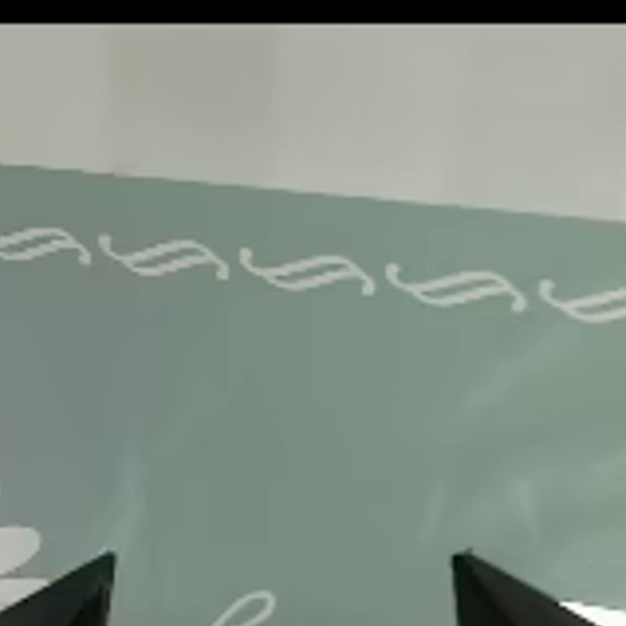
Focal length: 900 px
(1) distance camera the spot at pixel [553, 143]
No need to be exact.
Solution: 21 cm
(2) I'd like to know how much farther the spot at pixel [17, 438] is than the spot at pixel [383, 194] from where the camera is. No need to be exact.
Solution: 3 cm
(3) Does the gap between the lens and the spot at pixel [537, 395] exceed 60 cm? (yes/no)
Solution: no
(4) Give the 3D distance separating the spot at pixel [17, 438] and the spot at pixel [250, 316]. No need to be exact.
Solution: 8 cm
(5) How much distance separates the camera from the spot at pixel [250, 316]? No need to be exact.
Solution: 23 cm
